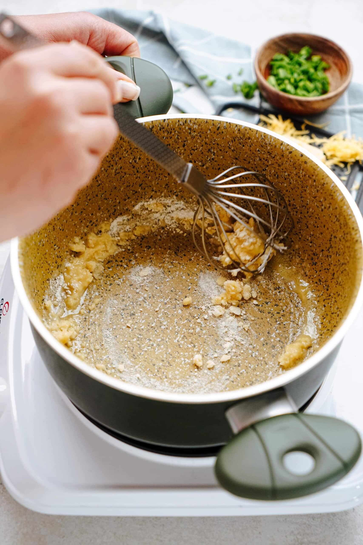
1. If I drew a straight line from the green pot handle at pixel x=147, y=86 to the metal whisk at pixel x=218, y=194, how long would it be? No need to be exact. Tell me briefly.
10 centimetres
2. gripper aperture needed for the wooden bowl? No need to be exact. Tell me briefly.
It measures about 10 centimetres.
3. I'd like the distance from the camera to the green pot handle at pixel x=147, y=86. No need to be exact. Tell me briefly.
Somewhere near 47 centimetres.
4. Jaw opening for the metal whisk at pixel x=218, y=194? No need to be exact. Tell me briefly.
Probably around 7 centimetres.
